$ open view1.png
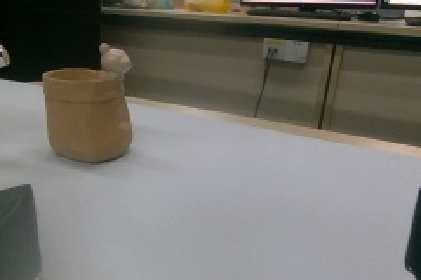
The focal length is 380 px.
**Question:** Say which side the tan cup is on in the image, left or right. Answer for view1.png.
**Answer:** left

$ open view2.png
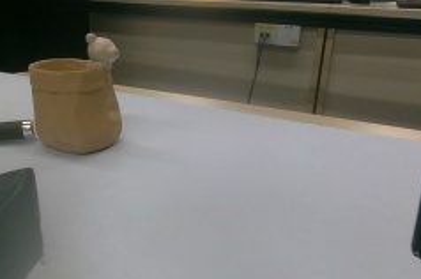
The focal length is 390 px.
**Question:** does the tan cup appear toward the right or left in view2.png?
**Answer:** left

